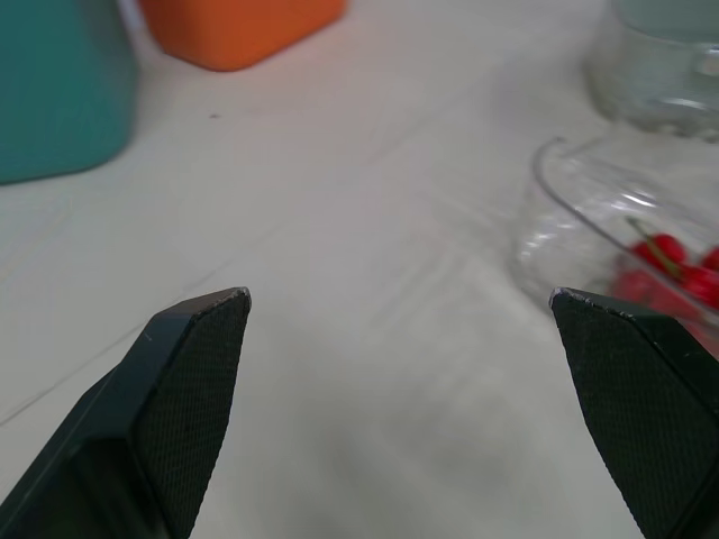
Query: What's the range from the camera to the spot at pixel column 444, row 341?
Result: Depth: 25.0 cm.
Query: Which has the larger distance to the camera, the spot at pixel column 228, row 347 or the spot at pixel column 389, row 395?
Result: My answer is the spot at pixel column 389, row 395.
Query: Is the spot at pixel column 191, row 358 more than 20 cm from where the picture was taken?
Result: No.
